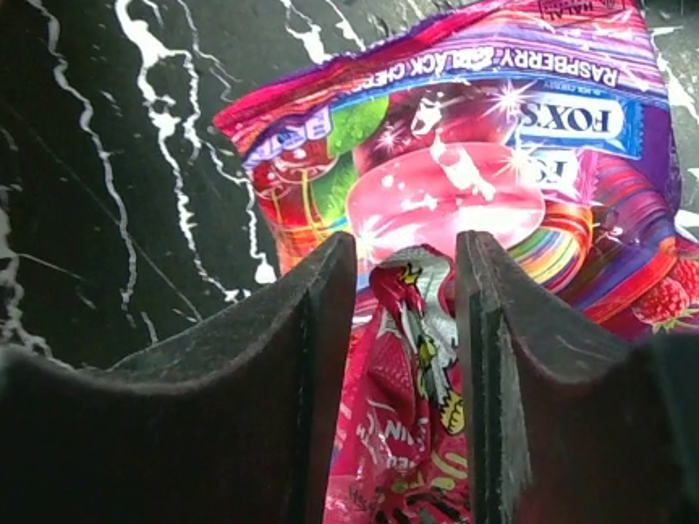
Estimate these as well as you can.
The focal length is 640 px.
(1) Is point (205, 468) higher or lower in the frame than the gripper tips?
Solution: In the frame, point (205, 468) appears lower than the gripper tips.
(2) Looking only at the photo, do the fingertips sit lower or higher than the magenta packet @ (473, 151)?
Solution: In the photo, the fingertips appear lower than the magenta packet @ (473, 151).
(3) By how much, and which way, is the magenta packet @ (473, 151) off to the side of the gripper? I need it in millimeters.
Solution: The sideways correction needed to align the end effector with the magenta packet @ (473, 151) is 17 millimeters to the right.
